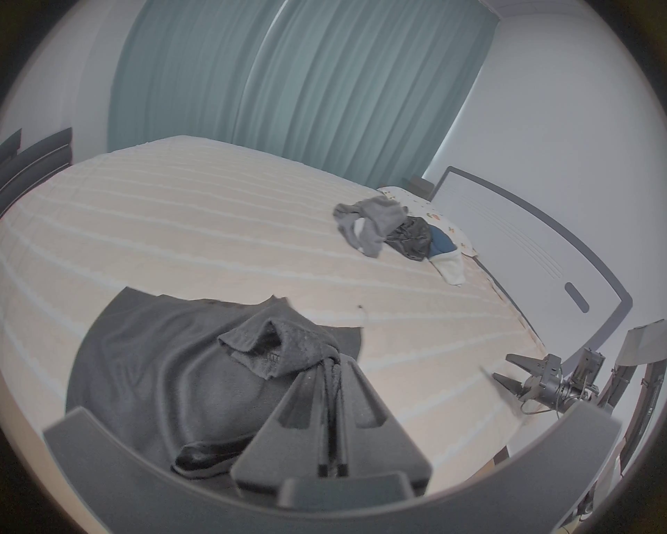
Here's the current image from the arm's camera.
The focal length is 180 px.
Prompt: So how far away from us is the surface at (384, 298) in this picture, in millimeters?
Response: 334 millimeters

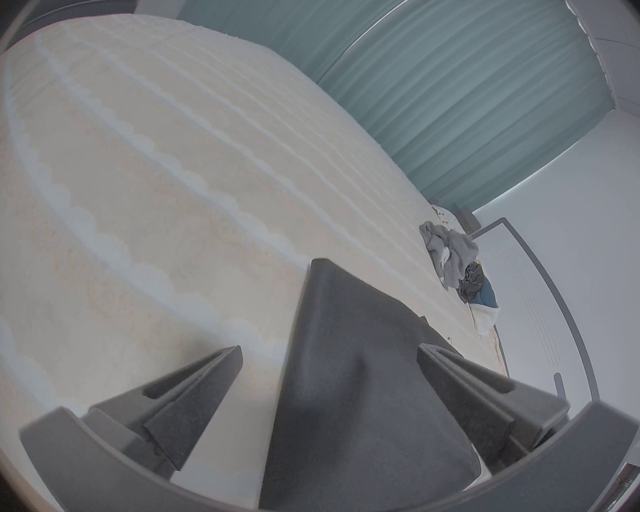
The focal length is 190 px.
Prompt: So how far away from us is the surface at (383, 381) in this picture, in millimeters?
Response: 139 millimeters

